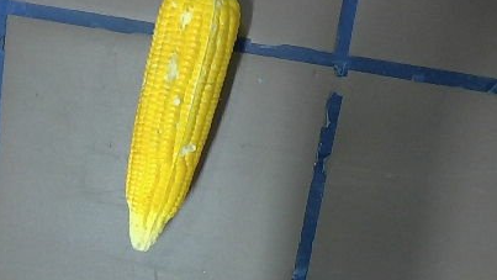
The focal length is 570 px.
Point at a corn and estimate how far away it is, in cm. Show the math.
Pixel: (178, 131)
Edges: (137, 108), (211, 126)
Span in the image = sqrt((211 - 137)**2 + (126 - 108)**2) = 76 px
Actual span ~ 4.9 cm
Distance = focal length * actual span / span in the image = 570 * 4.9 / 76 = 36.8 cm
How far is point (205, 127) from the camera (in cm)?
37.0
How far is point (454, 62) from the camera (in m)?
0.379
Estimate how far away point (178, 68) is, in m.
0.348
